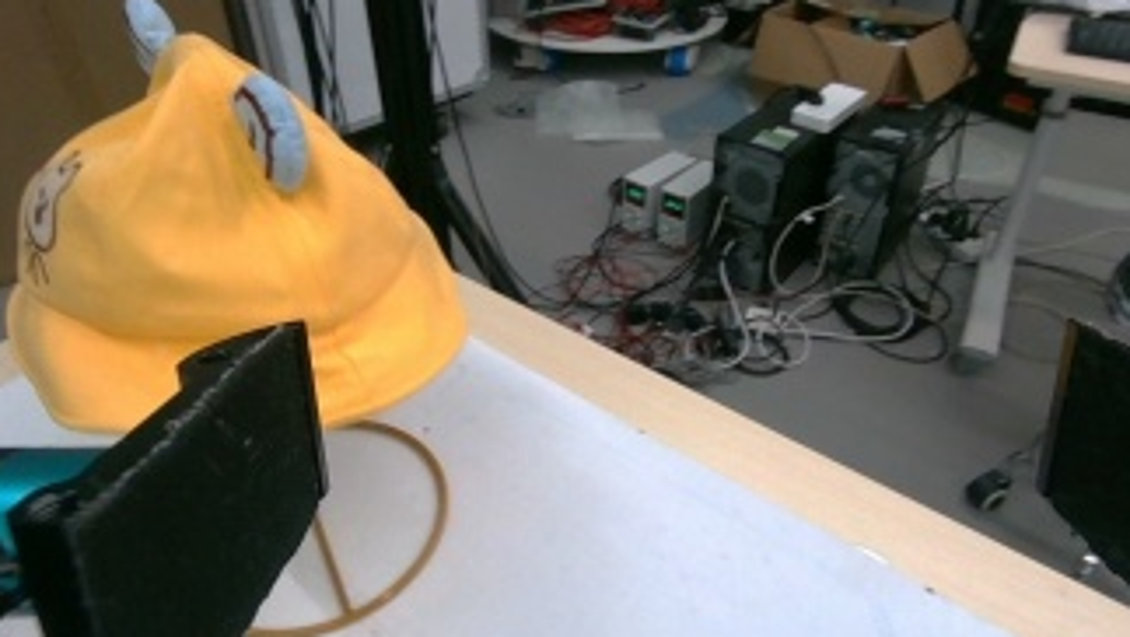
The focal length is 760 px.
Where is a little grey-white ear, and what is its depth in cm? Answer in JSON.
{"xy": [267, 113], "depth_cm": 26.5}
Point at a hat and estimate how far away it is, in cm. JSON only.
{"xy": [215, 225], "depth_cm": 28.2}
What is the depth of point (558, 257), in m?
1.899
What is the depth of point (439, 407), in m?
0.542
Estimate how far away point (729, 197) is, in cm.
166.5
